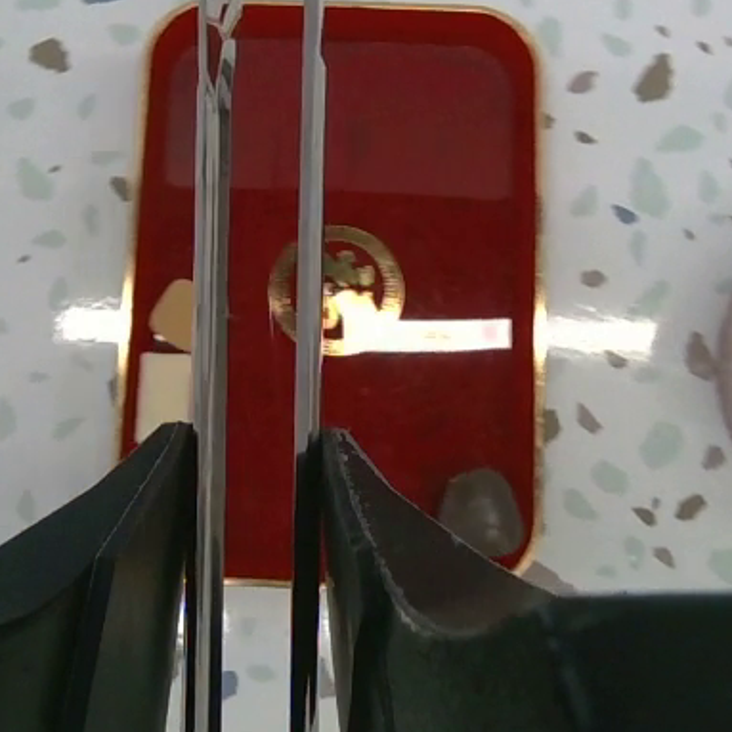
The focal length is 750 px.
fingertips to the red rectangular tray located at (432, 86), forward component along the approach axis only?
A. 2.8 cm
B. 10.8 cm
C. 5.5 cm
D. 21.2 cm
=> D
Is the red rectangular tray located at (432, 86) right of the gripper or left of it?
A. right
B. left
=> A
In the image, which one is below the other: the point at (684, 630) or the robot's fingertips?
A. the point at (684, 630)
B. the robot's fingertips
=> A
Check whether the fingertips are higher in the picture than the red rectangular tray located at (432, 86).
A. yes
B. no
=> B
